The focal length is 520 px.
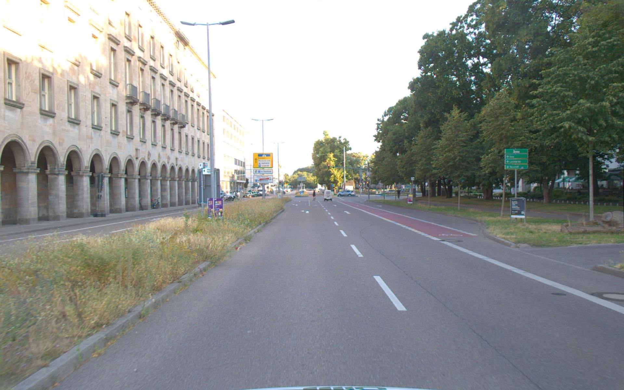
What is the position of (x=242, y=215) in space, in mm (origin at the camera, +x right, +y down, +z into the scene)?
(-3326, 1001, 23452)

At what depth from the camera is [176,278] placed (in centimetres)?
827

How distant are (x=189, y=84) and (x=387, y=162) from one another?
28.1 meters

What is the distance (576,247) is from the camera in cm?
1518

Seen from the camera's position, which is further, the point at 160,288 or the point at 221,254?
the point at 221,254

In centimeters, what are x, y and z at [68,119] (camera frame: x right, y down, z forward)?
(-1640, -455, 3462)

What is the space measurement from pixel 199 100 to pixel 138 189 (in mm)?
30619

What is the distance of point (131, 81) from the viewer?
4717 cm

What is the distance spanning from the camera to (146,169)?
51.4 m

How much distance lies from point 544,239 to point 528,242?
0.54 meters

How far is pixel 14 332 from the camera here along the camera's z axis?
493 centimetres

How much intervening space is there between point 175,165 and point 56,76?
29.1 meters

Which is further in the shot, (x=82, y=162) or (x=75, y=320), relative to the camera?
(x=82, y=162)

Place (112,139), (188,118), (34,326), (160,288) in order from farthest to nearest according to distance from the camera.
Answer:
(188,118) > (112,139) > (160,288) > (34,326)

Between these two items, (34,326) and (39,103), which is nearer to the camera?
(34,326)

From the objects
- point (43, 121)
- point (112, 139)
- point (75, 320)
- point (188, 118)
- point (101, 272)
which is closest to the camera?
point (75, 320)

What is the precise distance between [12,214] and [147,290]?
106ft

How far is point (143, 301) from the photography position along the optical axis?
20.4ft

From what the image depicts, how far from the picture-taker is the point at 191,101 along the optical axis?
71.2m

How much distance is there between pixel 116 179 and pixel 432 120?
29721 mm

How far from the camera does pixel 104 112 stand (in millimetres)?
40819

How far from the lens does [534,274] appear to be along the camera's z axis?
10365mm

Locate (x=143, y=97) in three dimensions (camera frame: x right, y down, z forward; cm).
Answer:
(-1677, -872, 5079)
